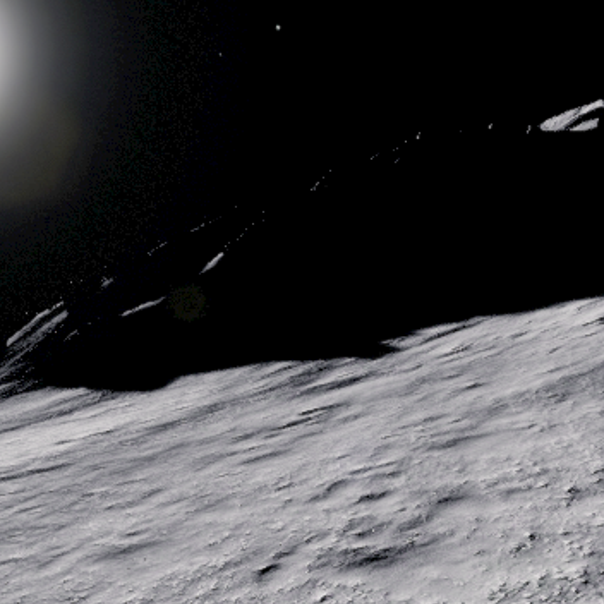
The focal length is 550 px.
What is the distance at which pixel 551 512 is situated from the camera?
646 cm

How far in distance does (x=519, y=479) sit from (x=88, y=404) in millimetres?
28074

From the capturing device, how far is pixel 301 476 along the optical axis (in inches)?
387

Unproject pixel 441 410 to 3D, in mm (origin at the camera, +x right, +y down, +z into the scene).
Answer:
(3092, 2549, 12319)

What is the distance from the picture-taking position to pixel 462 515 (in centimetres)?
685

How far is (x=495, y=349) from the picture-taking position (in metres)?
17.4

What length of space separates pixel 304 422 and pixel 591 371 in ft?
22.0

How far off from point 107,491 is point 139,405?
14.0m

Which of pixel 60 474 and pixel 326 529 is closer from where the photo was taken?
pixel 326 529

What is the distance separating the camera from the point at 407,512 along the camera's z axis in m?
7.30

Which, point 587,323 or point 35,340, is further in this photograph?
point 35,340

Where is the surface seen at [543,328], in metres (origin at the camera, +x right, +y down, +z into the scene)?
(7.63, 1.05, 18.20)

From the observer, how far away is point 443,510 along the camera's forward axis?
7.12 m

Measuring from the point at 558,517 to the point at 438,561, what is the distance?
158 centimetres

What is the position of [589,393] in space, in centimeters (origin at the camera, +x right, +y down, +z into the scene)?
(560, 192, 1109)

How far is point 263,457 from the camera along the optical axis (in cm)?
1171

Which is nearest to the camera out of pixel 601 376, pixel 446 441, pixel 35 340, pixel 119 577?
pixel 119 577

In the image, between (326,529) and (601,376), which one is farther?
(601,376)

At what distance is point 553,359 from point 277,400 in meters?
8.21

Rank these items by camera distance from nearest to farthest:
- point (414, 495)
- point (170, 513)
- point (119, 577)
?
point (119, 577)
point (414, 495)
point (170, 513)

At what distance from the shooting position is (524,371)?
13.9 metres

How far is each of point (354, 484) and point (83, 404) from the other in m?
26.6

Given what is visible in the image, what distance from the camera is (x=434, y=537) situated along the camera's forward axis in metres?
6.38
